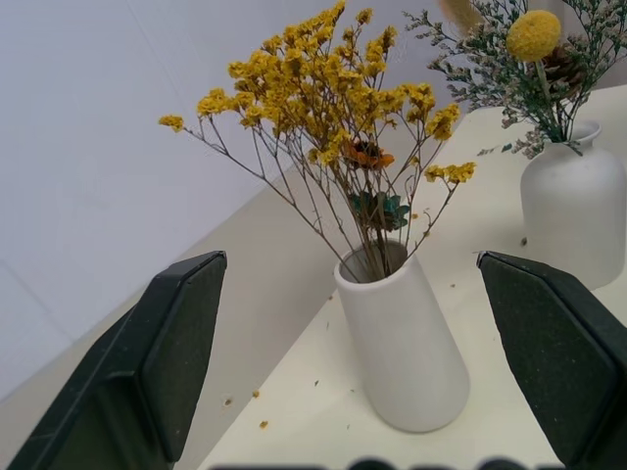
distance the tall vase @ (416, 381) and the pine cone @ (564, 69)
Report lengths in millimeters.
240 millimeters
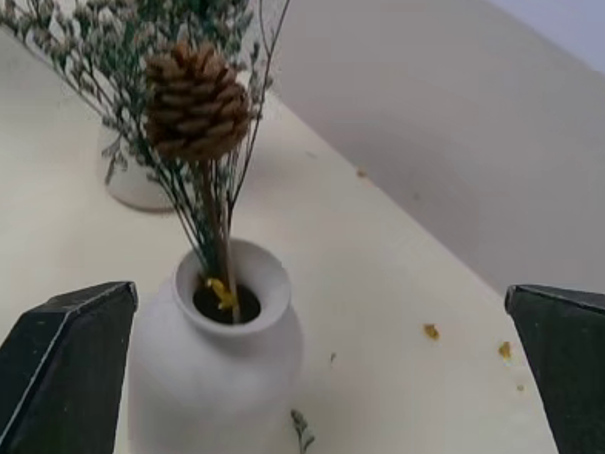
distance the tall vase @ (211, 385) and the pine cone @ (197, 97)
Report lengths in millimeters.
109 millimeters
